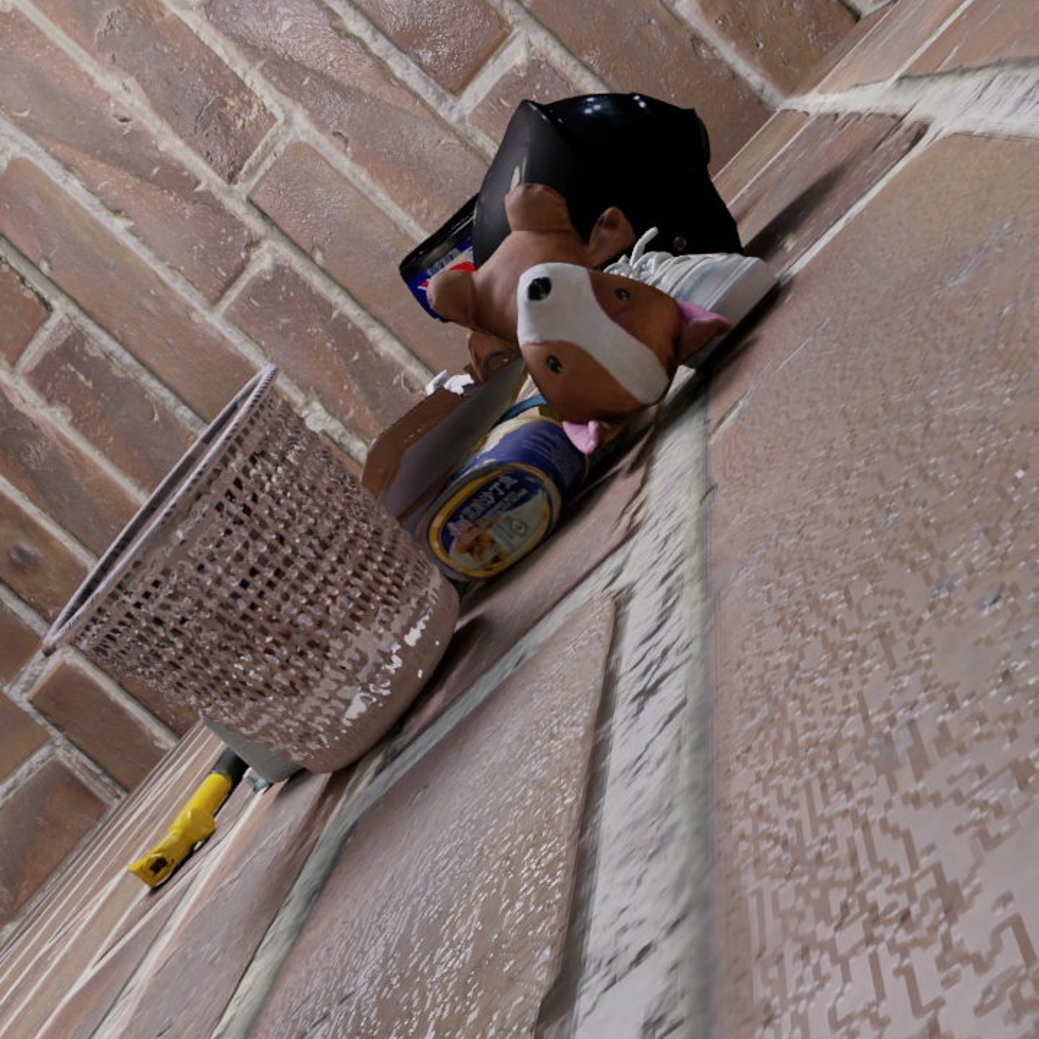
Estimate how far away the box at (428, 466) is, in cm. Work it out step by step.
Edges: (518, 359), (421, 550)
Physical span ≈ 16.5 cm
Apparent span = sqrt((518 - 421)^2 + (550 - 359)^2) = 214 px
Focal length ≈ 1320 px
Depth = focal length * physical span / apparent span = 1320 * 16.5 / 214 = 101.8 cm
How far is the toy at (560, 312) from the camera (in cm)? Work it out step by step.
Edges: (508, 192), (692, 357)
Physical span ≈ 15.9 cm
Apparent span = sqrt((692 - 508)^2 + (357 - 192)^2) = 247 px
Depth = focal length * physical span / apparent span = 1320 * 15.9 / 247 = 85.0 cm
